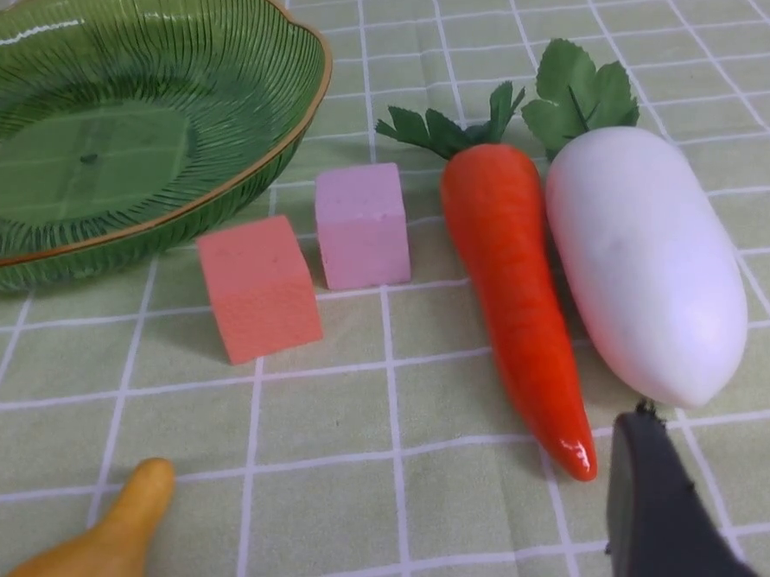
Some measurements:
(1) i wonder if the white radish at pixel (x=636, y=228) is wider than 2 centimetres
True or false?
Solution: true
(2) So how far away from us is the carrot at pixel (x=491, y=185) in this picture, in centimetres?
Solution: The depth is 32.9 centimetres.
